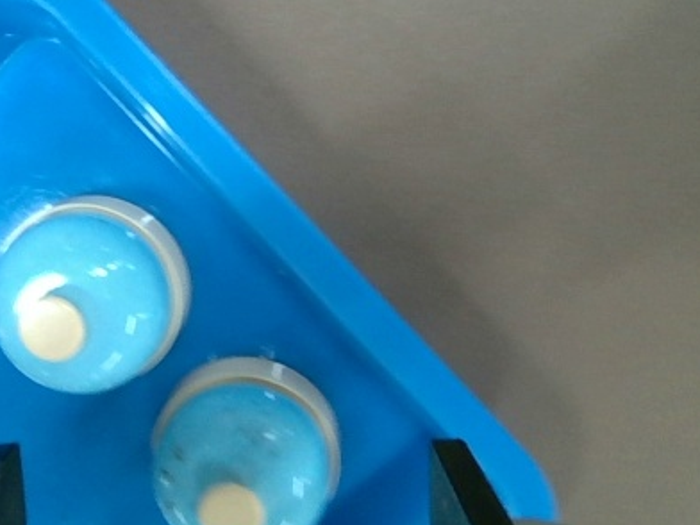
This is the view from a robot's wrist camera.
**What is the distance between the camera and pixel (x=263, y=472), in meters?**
0.218 m

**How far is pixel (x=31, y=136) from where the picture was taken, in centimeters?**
22.1 cm

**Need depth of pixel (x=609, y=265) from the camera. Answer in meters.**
0.239 m

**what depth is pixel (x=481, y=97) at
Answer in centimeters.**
22.3 cm

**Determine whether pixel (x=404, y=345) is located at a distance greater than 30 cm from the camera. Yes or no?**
no

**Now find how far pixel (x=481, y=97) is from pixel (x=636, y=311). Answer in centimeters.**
8.9 cm

